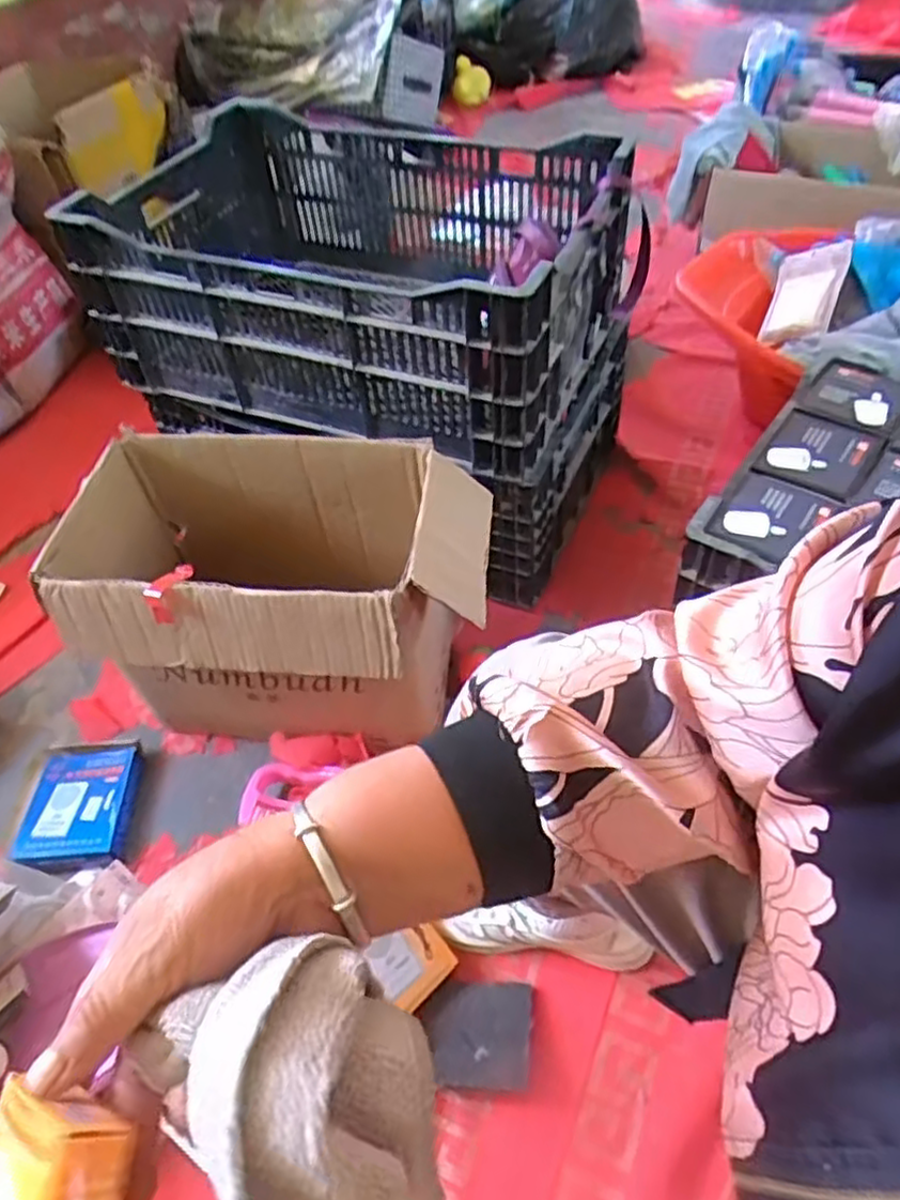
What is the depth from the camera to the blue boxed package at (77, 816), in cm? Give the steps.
Opposite edges: (10, 858), (139, 744)
Physical size across the view ≈ 20.2 cm
Apparent size = √((139 − 10)² + (858 − 744)²) = 172 px
Focal length ≈ 750 px
Depth = focal length × physical size ÷ apparent size = 750 × 20.2 ÷ 172 = 88.1 cm
